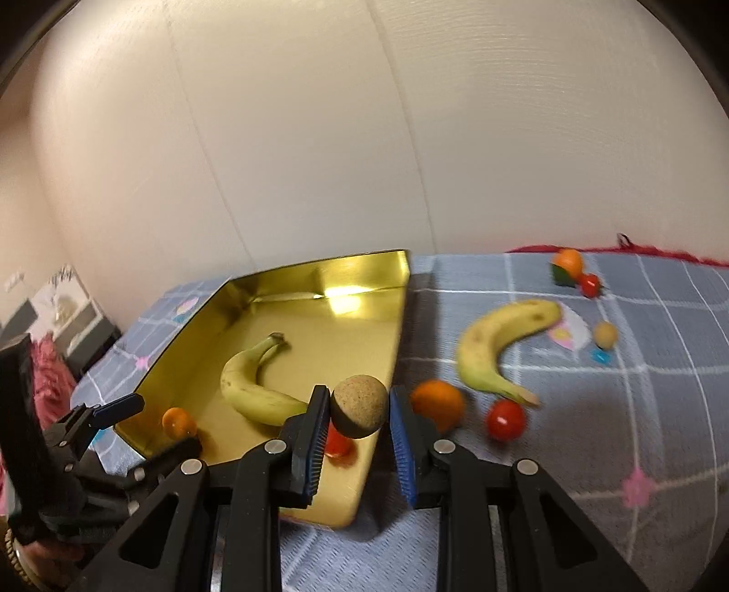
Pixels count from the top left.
i need the depth for point <177, 299>
(Unit: millimetres) Digits only. Answer: 577
Which of point <380, 340> or point <137, 364> is the shorter distance from the camera? Answer: point <380, 340>
Is it more than 700 mm from the camera to point <310, 109>? Answer yes or no. Answer: No.
Looking at this photo, is point <434, 408> farther from the camera than point <388, 194>? Answer yes or no. Answer: No.
Camera-to-point <254, 412> range (millimetres)? Digits only. Answer: 213
How far apart, point to point, are point <254, 412> and point <380, 340> (millimetres)? Digits only. Answer: 138
